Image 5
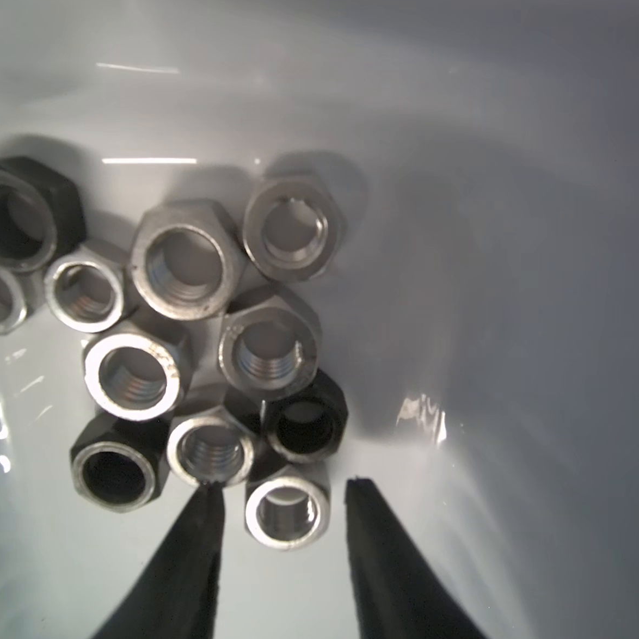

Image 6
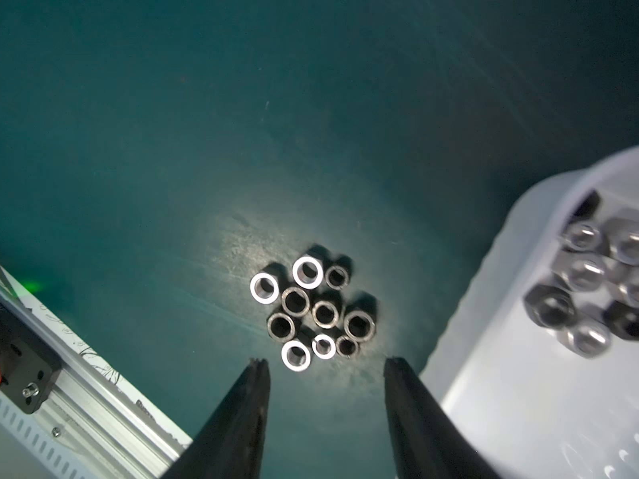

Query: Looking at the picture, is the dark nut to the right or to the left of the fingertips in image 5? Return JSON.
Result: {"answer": "left"}
